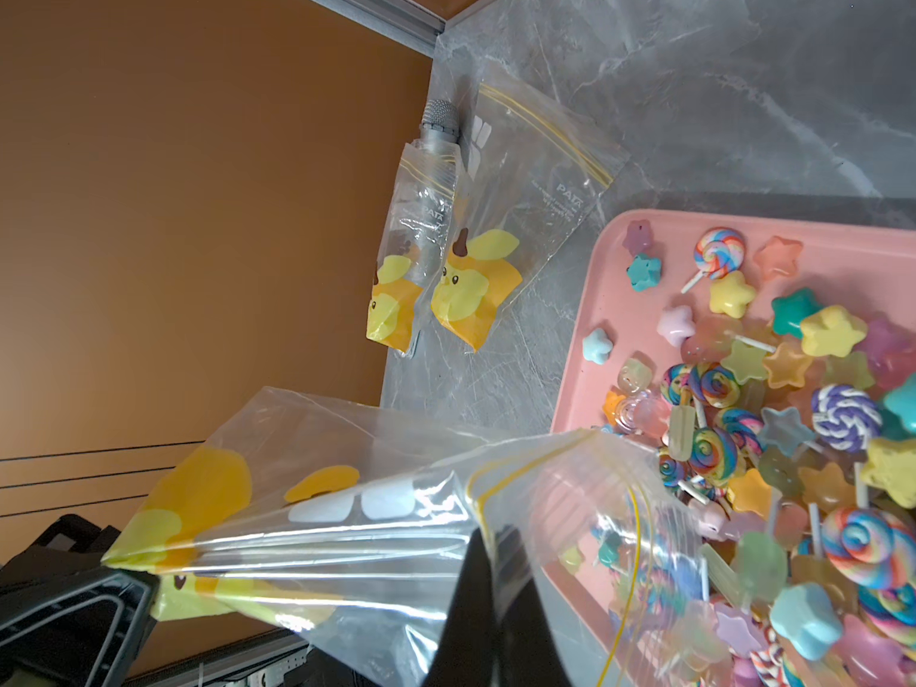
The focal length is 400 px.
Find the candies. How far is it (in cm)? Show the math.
Position in the image: (805, 436)
Opposite edges: (784, 454), (791, 406)
Apparent span = sqrt((791 - 784)^2 + (454 - 406)^2) = 49 px
Actual span ≈ 2.1 cm
Depth = focal length * actual span / apparent span = 400 * 2.1 / 49 = 17.1 cm
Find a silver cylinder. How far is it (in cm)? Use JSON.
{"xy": [440, 122], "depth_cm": 46.8}
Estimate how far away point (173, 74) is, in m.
0.463
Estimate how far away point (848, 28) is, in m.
0.194
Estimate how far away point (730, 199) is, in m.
0.234
